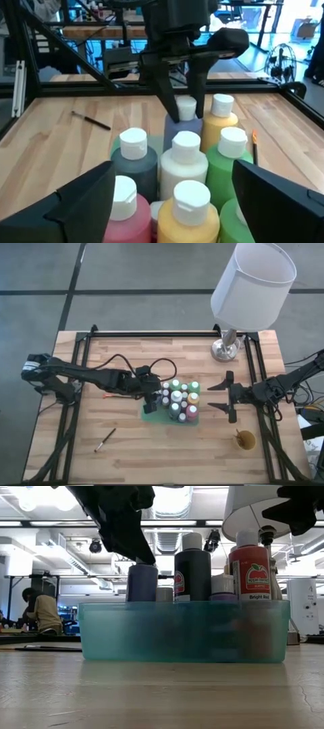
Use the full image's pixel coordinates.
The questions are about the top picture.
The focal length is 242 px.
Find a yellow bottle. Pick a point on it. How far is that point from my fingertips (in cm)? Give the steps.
Where the fingertips would meet: at (180, 172), depth ≈ 10.9 cm
Yellow bottle: at (191, 227), depth ≈ 17.8 cm
Ahead = object depth − fingertip depth = 17.8 − 10.9 = 6.9 cm
Right of the fingertips ≈ 1.5 cm
Down from the fingertips ≈ 5.2 cm
Total distance = √(ahead² + right² + down²) = √(6.9² + 1.5² + 5.2²) = 8.8 cm
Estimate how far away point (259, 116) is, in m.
0.611
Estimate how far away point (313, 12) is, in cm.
436.8
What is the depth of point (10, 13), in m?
0.565
